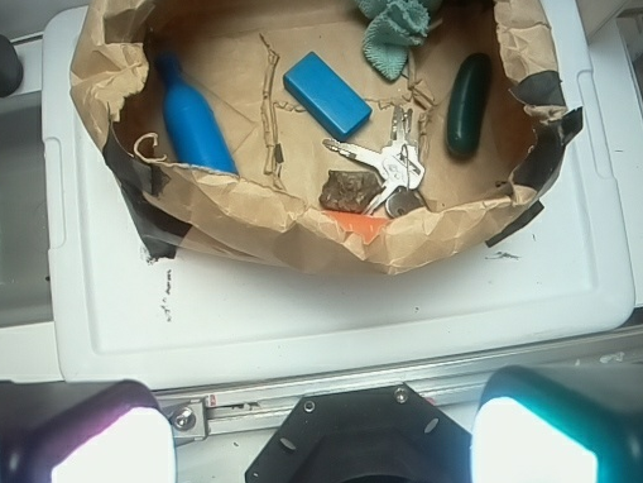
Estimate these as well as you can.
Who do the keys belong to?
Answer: Can't tell from the photo.
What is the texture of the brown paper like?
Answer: Crumpled and wrinkled.
distance camera the cloth located at (393, 3)
Use millimeters. No need to be exact.
Answer: 267 millimetres
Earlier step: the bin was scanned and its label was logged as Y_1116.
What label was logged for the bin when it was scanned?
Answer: Y_1116
Checking: how far is the cloth located at (393, 3) from the spot at pixel (460, 286) (millimeters)? No need to be exact.
Answer: 193 millimetres
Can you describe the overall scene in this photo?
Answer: A crumpled brown paper bag with patches of black tape sits open on a white plastic surface, holding a mix of small items. Parts of the gripper show along the bottom edge, with a bright glow on each side.
